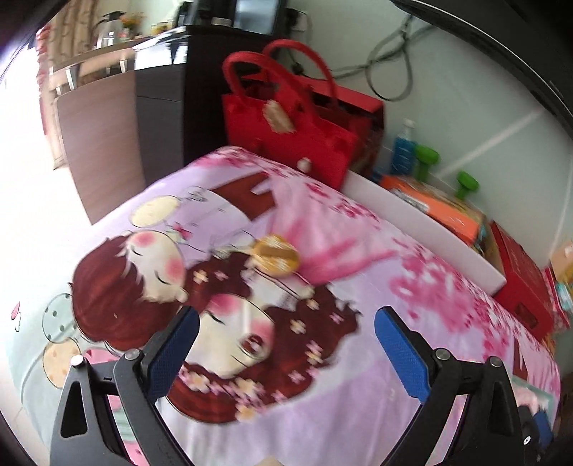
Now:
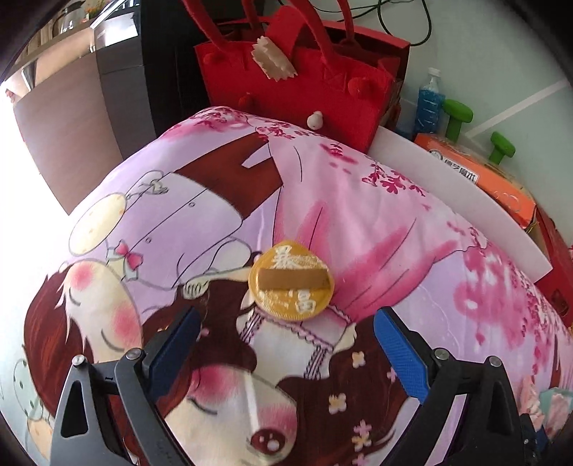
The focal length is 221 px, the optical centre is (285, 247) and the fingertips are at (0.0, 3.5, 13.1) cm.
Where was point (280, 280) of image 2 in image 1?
[270, 251]
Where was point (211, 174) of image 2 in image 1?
[231, 194]
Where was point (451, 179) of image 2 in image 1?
[404, 210]
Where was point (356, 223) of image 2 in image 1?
[320, 233]
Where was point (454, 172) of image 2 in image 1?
[408, 205]
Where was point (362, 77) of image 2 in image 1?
[337, 136]
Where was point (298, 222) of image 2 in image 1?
[283, 228]
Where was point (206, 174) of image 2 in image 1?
[228, 193]
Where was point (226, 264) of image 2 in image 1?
[239, 244]
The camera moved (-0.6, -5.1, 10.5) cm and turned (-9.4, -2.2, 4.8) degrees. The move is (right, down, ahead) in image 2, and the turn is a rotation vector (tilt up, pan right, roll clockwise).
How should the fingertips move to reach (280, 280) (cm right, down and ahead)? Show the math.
Same point in image 1: (270, 251)
Lens distortion: small
Corrected for the turn = (270, 251) rotated by (9.4, 2.2, -4.8) degrees = (277, 215)
Parallax in y = 215 - 280 = -65 px
Pixels from centre = 215 - 247 = -32 px
Depth = (focal length * move down - pixels from centre * move ahead) / parallax = (221 * (-5.1) - (-32) * 10.5) / (-65) = (-1127.1 - (-336)) / (-65) = -791.1 / (-65) = 12.2 cm
Right of the camera = (x - centre x) * depth / focal length = (280 - 285) * 12.2 / 221 = -0.3 cm
Down from the camera = (y - centre y) * depth / focal length = (280 - 247) * 12.2 / 221 = 1.8 cm
From the fingertips = (right, down, depth) - fingertips = (-0.3, 1.8, 12.2) - (0.0, 3.5, 13.1) = (-0.3, -1.7, -0.9) cm
Between the fingers? maybe
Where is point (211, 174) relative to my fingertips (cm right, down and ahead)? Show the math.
Same point in image 1: (231, 194)
Lens distortion: too large to triangulate
Depth by eye ≈ 17.5 cm
Right of the camera ≈ -6.4 cm
Down from the camera ≈ -6.3 cm
From the fingertips = (right, down, depth) - fingertips = (-6.4, -6.3, 17.5) - (0.0, 3.5, 13.1) = (-6.4, -9.8, 4.4) cm
Between the fingers? no
